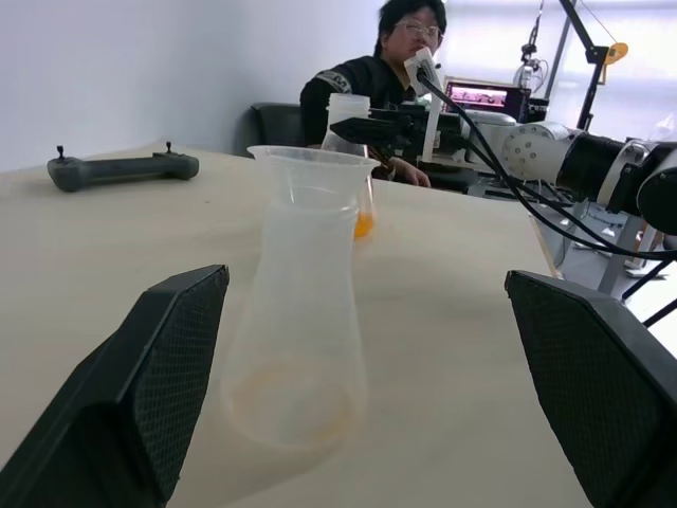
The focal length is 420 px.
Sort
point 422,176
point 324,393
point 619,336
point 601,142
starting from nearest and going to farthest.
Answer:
point 619,336 → point 324,393 → point 601,142 → point 422,176

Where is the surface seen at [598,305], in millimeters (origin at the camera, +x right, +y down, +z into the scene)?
(46, 8, 72)

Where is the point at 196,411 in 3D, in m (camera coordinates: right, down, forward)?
(-0.027, 0.029, 0.080)

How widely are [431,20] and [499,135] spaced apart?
0.801m

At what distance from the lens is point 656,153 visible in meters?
0.335

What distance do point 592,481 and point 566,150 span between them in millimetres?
364

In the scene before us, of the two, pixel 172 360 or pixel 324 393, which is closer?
pixel 172 360

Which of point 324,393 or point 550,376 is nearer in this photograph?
point 550,376

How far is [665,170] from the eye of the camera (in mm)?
311

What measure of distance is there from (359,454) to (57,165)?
55.6 centimetres

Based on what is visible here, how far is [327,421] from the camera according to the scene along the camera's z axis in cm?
22.9

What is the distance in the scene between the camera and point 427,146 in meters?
0.414

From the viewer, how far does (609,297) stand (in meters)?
0.074

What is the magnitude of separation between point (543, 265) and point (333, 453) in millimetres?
390

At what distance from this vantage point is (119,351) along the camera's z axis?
0.062 metres

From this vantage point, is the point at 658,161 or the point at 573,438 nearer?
the point at 573,438

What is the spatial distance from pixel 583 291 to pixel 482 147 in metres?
0.353

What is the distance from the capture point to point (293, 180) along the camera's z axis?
0.575 ft

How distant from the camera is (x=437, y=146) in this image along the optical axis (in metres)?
0.413

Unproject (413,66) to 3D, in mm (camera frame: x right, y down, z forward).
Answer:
(77, -193, 414)

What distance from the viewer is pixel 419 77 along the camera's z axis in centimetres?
41.5

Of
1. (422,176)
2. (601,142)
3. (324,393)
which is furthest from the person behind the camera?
(422,176)

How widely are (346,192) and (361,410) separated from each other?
13.3cm
